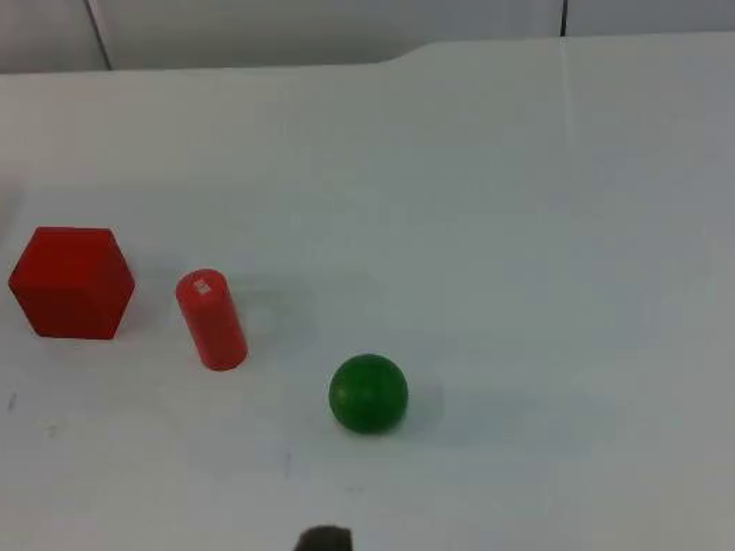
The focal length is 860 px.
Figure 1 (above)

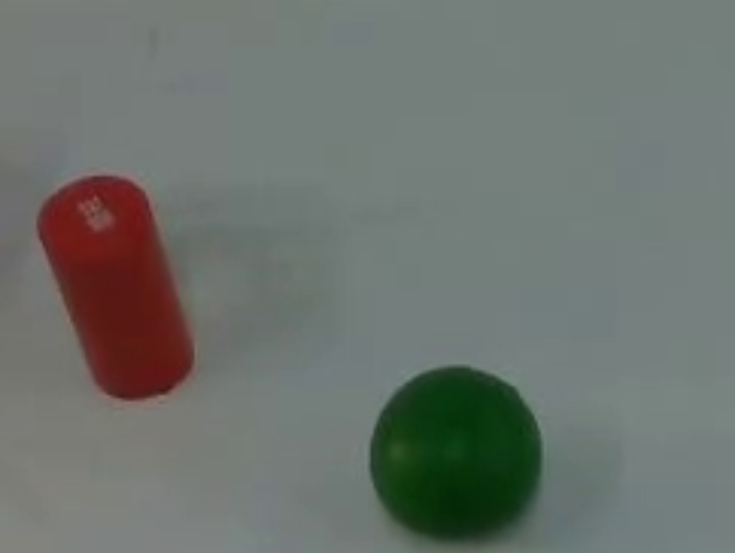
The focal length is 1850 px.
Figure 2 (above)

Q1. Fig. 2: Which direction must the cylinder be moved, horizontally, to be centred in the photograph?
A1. Right.

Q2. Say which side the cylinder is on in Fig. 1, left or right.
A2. Left.

